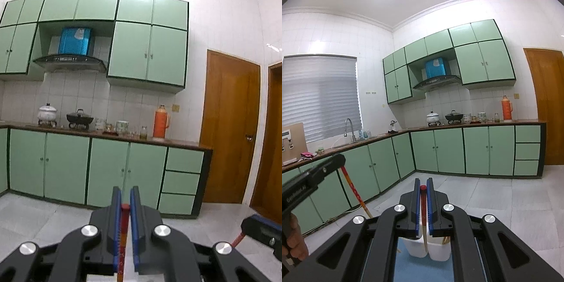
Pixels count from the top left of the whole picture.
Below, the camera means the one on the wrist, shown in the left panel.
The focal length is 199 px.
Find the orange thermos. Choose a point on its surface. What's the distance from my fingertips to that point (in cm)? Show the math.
Where the fingertips would meet: at (124, 196), depth ≈ 13.1 cm
Orange thermos: at (160, 122), depth ≈ 187.4 cm
Ahead = object depth − fingertip depth = 187.4 − 13.1 = 174.3 cm
Right of the fingertips ≈ 34.7 cm
Down from the fingertips ≈ -24.4 cm
Straight-line distance = √(ahead² + right² + down²) = √(174.3² + 34.7² + (-24.4)²) = 179.4 cm
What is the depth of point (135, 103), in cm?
235.7
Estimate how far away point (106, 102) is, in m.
2.364
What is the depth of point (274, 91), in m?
2.108
